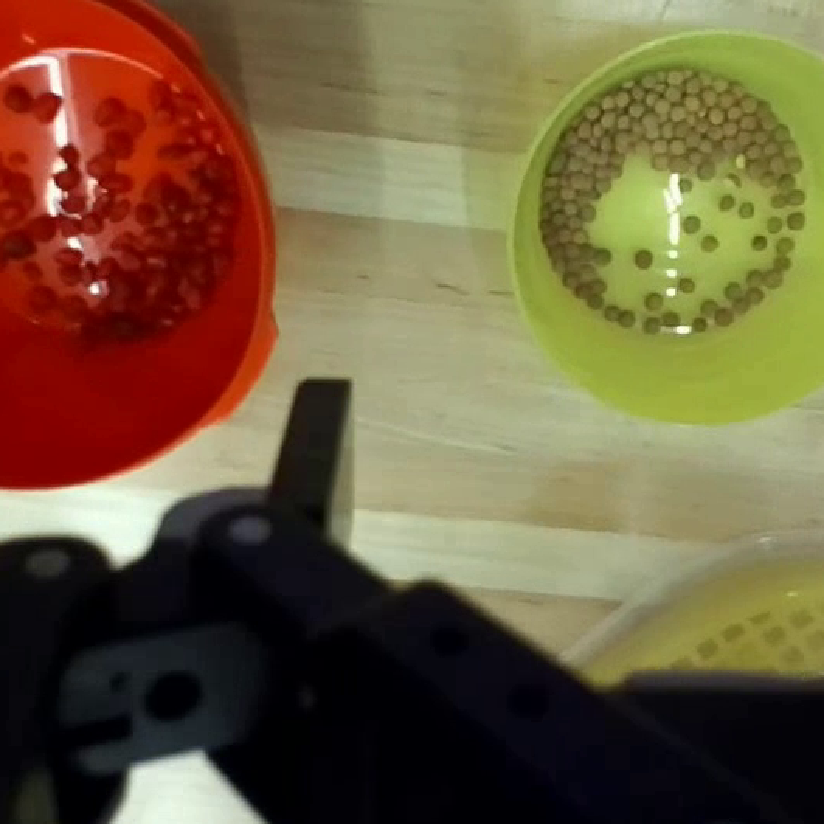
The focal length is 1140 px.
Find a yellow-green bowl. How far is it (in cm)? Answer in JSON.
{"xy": [728, 374], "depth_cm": 36.8}
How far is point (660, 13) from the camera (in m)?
0.360
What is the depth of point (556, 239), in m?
0.373
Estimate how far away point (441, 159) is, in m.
0.371
